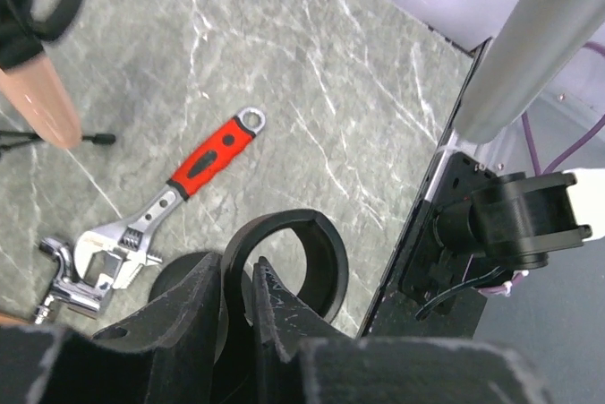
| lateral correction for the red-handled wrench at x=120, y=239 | Left by 124 millimeters |
